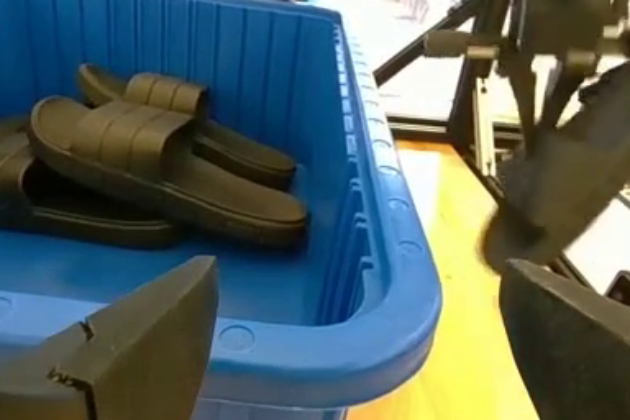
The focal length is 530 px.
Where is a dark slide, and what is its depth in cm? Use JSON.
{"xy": [117, 145], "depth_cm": 45.6}
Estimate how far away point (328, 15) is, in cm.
54.4
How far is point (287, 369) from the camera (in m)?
0.139
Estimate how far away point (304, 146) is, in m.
0.600
